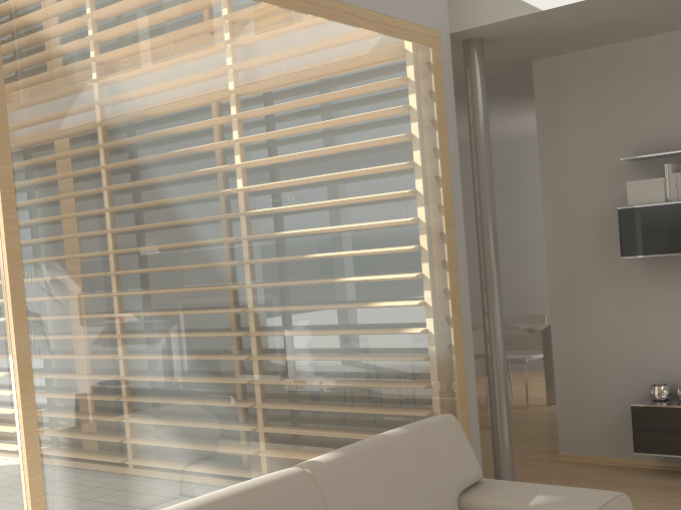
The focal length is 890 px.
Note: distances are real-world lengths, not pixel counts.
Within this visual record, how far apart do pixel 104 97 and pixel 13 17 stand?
39 centimetres

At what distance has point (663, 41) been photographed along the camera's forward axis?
17.6ft

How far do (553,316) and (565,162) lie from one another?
103cm

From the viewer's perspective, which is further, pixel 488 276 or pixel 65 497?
pixel 488 276

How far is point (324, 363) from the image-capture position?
404 centimetres

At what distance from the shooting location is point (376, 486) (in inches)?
114

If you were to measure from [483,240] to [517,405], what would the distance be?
339 cm

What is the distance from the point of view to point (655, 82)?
17.7 ft

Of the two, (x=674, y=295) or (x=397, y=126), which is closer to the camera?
(x=397, y=126)

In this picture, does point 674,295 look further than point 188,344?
Yes

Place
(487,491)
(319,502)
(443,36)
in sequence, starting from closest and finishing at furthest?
(319,502) < (487,491) < (443,36)

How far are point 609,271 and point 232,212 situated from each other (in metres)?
2.94

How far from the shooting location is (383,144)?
450cm

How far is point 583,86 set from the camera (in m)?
5.71

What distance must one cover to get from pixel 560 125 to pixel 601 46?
0.56 meters

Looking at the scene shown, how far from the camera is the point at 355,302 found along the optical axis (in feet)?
13.9

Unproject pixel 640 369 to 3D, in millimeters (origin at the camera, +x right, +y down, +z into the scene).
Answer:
(1913, 728, 5532)

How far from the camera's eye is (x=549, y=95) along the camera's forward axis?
5864 mm

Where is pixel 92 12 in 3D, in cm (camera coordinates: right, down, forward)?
(-86, -85, 323)

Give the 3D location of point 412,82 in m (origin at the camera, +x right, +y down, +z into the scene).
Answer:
(0.38, -0.91, 4.74)

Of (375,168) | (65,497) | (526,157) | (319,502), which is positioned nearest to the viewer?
(319,502)

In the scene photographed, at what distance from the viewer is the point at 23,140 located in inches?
118

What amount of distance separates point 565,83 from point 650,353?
1834 millimetres
